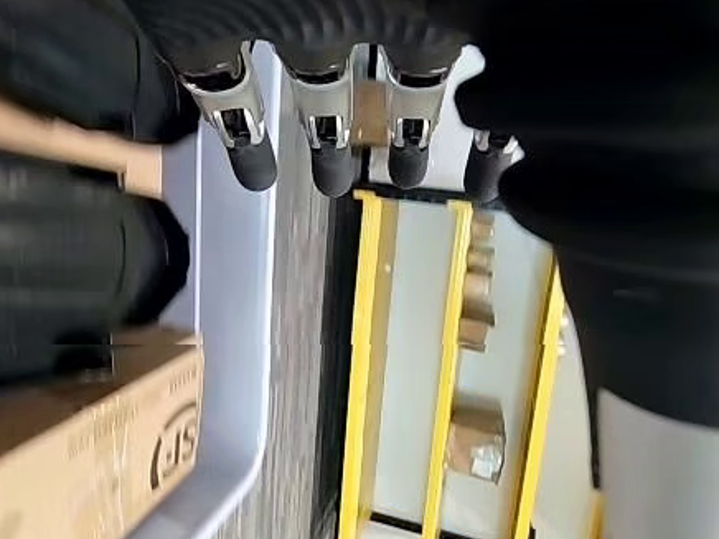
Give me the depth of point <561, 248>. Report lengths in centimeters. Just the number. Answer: 6.2
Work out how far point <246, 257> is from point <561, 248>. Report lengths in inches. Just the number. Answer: 18.8
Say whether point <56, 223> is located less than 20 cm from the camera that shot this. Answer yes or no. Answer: no
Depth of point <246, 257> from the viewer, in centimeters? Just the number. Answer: 52.0
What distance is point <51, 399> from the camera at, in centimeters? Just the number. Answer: 35.2
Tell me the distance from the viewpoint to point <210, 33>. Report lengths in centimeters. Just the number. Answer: 9.2
